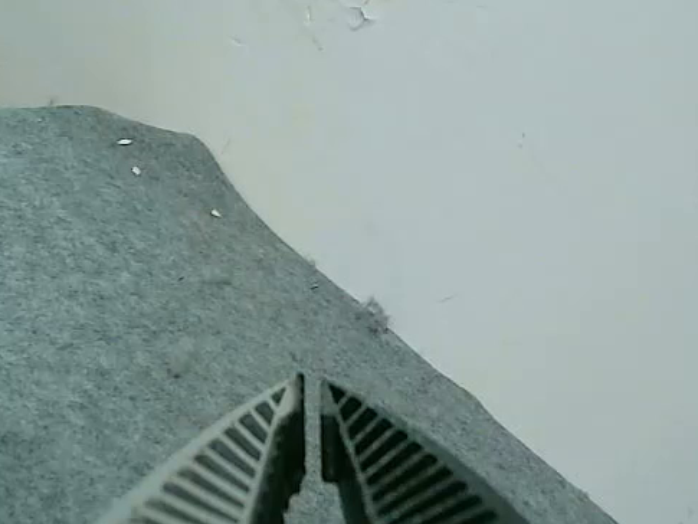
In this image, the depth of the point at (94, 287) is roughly 35.7cm.
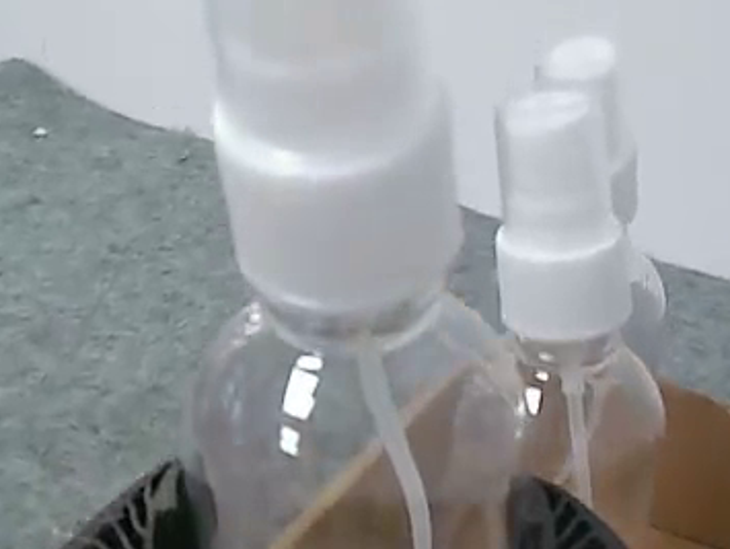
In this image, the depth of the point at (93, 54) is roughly 64.4cm.
